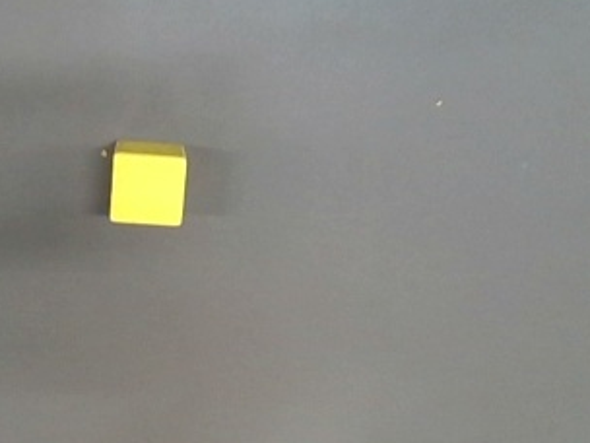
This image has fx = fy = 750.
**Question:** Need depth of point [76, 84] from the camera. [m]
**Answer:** 0.520 m

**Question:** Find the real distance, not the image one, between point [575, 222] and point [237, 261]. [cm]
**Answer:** 25.6 cm

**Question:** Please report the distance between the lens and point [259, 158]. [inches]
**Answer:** 21.8 in

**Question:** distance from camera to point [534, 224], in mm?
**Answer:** 598 mm

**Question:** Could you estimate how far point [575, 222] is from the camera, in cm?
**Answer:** 60.2 cm

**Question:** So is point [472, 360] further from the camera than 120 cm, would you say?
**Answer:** No

